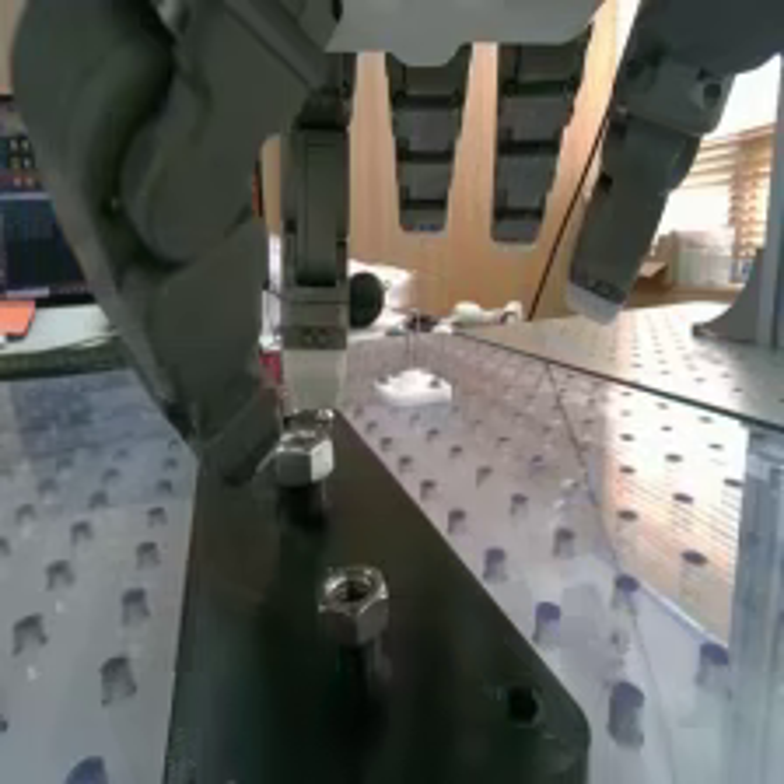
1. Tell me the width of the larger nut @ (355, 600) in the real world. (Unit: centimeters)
1.2 centimeters.
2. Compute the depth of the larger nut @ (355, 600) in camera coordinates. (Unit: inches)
3.7 inches.
